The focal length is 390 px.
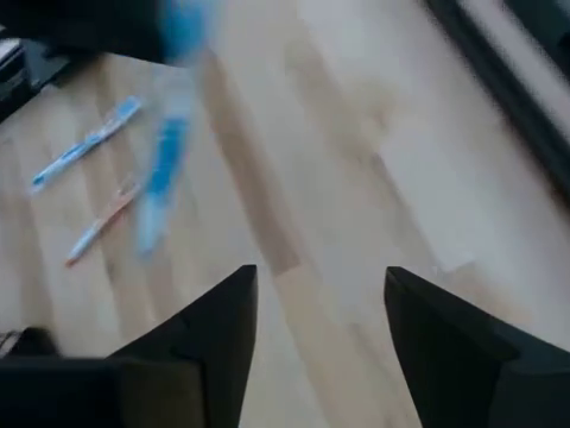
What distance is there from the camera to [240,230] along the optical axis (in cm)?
36.4

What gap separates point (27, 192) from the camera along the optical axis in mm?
490

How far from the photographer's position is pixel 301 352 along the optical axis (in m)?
0.320

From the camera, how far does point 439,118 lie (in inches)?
12.36

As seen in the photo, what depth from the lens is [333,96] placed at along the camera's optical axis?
1.164 ft

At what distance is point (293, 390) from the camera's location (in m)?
0.316

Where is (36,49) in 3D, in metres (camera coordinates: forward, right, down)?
(0.498, -0.324, -0.214)

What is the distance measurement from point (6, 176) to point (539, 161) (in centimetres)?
60.8

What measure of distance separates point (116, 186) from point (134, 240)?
0.234ft

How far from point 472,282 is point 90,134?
43.8 centimetres

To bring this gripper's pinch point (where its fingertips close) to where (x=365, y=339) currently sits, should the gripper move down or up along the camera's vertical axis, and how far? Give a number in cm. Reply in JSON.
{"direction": "down", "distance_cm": 8.0}

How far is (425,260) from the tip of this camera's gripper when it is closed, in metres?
0.213

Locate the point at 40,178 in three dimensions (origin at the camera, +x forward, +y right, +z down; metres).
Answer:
(0.481, -0.307, -0.044)

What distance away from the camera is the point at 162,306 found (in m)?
0.381

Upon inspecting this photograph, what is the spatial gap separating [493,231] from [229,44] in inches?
12.44

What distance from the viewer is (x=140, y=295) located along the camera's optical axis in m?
0.393

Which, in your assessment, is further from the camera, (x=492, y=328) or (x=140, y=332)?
(x=140, y=332)

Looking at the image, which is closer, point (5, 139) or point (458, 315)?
point (458, 315)

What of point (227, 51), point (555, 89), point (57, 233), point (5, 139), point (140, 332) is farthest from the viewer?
point (5, 139)

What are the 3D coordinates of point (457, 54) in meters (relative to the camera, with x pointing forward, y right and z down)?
(0.318, 0.144, -0.133)

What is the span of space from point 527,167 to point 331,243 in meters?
0.159

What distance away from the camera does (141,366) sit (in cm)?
4.3

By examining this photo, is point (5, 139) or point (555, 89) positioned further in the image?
point (5, 139)

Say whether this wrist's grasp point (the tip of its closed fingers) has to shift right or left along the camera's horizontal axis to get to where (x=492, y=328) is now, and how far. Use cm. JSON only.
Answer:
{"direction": "right", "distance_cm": 2.6}

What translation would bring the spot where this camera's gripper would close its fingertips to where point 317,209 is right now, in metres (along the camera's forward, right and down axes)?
(0.230, 0.018, -0.022)

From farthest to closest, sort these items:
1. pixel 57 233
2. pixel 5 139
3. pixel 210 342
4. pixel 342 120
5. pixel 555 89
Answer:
pixel 5 139 > pixel 57 233 > pixel 342 120 > pixel 555 89 > pixel 210 342

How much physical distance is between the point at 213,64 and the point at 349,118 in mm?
171
